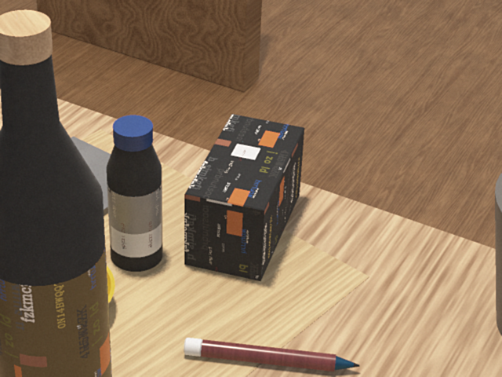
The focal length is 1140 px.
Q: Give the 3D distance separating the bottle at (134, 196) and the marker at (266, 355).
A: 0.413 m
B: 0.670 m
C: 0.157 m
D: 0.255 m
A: C: 0.157 m
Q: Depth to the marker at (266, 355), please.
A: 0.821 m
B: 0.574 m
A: A: 0.821 m
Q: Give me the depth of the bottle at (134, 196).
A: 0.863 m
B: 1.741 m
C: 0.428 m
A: A: 0.863 m
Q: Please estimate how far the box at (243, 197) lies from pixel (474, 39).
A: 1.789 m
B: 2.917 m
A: A: 1.789 m
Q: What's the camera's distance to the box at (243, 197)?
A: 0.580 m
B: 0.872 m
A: B: 0.872 m
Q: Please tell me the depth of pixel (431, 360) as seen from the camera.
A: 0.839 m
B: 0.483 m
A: A: 0.839 m
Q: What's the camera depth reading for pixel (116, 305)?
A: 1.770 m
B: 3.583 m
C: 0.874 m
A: C: 0.874 m
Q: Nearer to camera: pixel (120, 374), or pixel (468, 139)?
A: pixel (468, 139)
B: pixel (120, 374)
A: B: pixel (120, 374)
